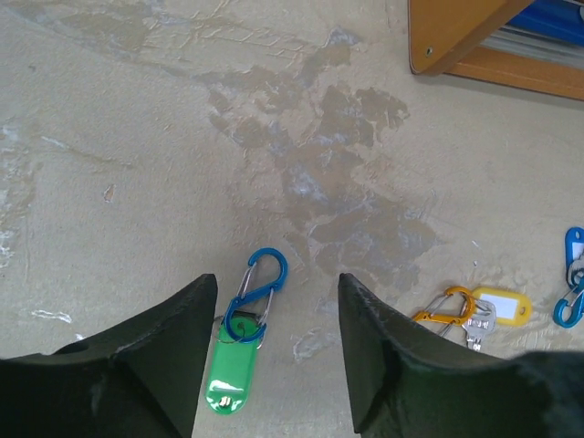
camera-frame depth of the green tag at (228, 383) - 0.18 meters
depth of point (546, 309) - 0.24 meters
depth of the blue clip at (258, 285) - 0.19 meters
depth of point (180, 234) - 0.19 meters
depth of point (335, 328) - 0.20 meters
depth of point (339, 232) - 0.21 meters
